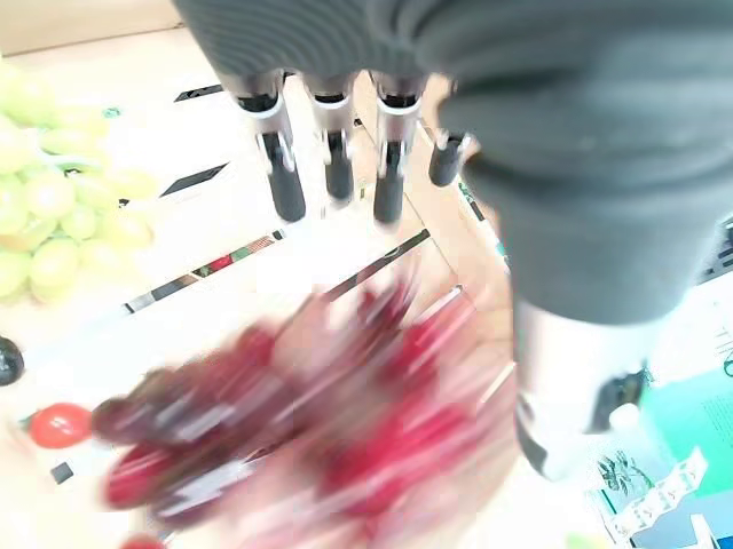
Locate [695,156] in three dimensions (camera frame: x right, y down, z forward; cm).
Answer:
(8.1, -3.5, 9.0)

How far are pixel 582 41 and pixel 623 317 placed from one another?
70mm

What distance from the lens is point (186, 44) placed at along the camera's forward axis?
0.34m

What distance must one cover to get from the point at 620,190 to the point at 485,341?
0.24 meters

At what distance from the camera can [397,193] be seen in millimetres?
190

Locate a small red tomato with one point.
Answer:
[58, 422]

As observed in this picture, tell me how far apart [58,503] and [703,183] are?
0.33 m

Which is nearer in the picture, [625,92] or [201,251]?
[625,92]

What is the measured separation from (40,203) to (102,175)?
0.142 ft

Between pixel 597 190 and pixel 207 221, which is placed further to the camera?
pixel 207 221

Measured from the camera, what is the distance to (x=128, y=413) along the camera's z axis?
0.23m

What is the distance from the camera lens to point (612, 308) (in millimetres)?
99

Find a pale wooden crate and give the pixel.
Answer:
(229, 183)

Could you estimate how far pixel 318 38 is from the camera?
8.9 cm

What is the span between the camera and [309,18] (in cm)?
8.5

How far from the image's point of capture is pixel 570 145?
90mm

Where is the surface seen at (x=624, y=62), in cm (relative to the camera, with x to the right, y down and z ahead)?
(5.8, -5.4, 8.3)

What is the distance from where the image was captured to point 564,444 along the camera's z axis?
129mm

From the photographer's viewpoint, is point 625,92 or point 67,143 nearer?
point 625,92
